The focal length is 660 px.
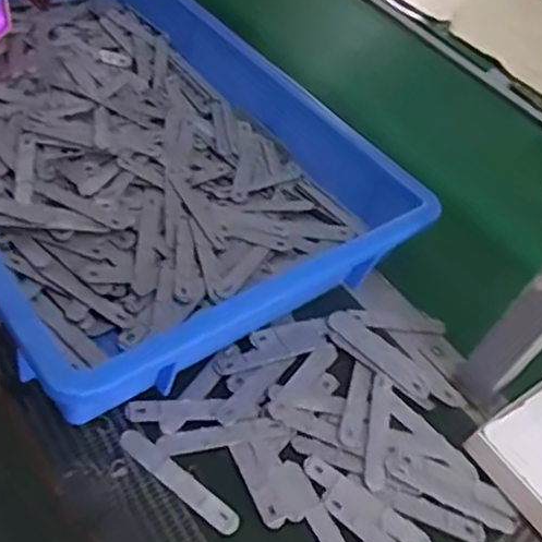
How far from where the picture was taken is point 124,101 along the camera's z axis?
685mm

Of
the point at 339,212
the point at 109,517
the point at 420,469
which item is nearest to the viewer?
the point at 109,517

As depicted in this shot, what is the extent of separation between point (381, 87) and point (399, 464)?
1278 millimetres

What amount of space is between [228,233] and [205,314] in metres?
0.146

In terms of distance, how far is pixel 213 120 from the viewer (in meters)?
0.699

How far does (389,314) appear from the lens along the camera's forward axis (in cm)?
59.7

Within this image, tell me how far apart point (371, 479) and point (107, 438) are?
0.186 meters

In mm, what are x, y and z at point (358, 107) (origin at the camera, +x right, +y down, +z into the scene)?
(220, -419, 1689)

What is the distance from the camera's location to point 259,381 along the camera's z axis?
19.91 inches

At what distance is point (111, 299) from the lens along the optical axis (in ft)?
1.669

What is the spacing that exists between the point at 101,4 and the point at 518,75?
591 mm

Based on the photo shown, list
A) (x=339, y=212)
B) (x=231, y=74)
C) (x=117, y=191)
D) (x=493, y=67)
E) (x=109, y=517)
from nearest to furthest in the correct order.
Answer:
(x=109, y=517) < (x=117, y=191) < (x=339, y=212) < (x=231, y=74) < (x=493, y=67)

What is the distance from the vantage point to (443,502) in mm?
487

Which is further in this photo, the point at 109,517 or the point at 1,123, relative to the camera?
the point at 1,123

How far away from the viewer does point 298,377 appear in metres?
0.518

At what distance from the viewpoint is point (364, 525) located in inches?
18.01

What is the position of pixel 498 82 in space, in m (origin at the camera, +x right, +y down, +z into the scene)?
(0.316, -0.265, 0.942)

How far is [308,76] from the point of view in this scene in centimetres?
171.8

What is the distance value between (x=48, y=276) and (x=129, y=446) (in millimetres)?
147

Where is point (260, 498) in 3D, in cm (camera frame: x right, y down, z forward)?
(-0.8, 15.1, 45.0)

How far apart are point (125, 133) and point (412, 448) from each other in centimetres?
38.5

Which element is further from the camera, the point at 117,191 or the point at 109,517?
the point at 117,191

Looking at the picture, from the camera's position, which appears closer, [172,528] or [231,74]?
[172,528]
